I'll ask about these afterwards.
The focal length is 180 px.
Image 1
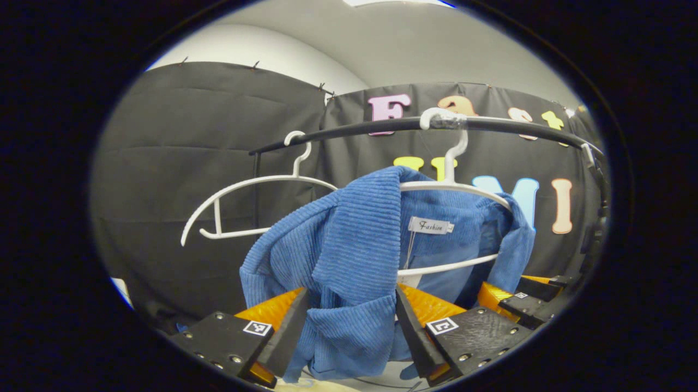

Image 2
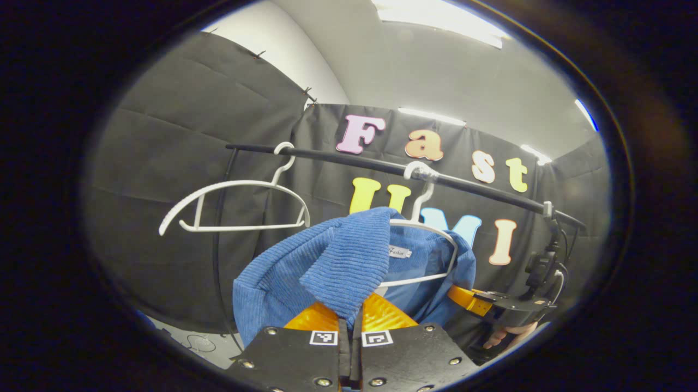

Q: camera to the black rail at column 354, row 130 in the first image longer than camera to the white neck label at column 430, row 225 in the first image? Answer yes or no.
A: Yes
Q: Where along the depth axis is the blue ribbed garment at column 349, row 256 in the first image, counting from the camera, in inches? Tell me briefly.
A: It's roughly 4 inches from the lens.
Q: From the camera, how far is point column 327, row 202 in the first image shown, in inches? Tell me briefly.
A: Close to 5 inches.
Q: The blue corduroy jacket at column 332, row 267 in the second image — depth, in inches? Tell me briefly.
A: It's about 5 inches away.
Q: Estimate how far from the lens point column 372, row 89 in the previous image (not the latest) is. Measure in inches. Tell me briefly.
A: Approximately 39 inches.
